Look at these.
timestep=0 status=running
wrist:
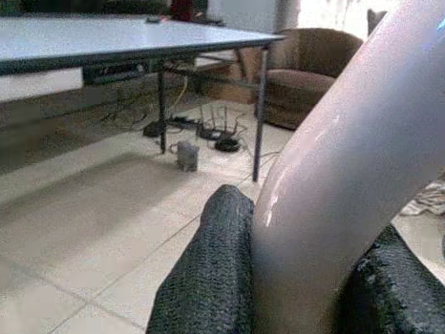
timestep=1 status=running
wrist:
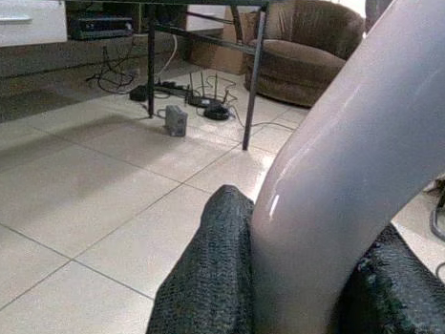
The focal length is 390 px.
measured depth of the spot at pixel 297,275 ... 6.7 cm
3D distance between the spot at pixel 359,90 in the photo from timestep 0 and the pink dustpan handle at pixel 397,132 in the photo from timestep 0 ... 1.0 cm
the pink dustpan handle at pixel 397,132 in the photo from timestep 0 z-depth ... 5.9 cm
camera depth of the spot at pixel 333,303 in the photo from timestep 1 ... 6.9 cm
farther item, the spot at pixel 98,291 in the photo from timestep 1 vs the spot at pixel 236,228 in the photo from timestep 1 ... the spot at pixel 98,291 in the photo from timestep 1
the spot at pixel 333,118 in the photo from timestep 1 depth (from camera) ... 6.5 cm
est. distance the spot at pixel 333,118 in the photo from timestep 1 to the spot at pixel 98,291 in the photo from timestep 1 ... 93.1 cm
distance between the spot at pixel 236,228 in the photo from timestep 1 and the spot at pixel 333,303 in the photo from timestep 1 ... 2.3 cm
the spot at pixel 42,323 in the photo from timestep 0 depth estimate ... 94.7 cm
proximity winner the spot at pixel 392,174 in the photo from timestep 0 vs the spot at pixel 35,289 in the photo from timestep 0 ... the spot at pixel 392,174 in the photo from timestep 0
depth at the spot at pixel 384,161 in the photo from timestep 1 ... 6.0 cm
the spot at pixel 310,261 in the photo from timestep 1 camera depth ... 6.5 cm
